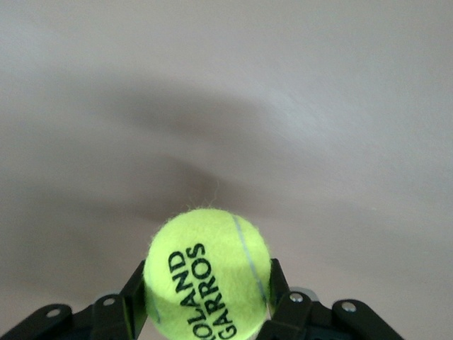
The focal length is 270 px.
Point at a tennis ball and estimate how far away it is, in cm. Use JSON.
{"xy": [207, 272], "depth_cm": 11.9}
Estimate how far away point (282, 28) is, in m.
0.250
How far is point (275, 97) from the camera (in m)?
0.263
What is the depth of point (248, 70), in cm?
25.9
